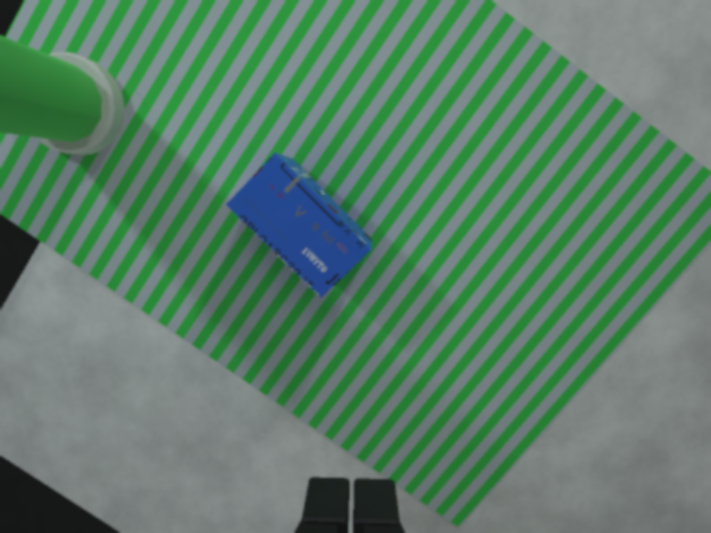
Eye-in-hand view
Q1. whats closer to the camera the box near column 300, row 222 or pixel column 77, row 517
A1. The box near column 300, row 222

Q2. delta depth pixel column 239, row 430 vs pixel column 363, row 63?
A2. 2.7in

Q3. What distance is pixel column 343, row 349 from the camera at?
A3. 18.7in

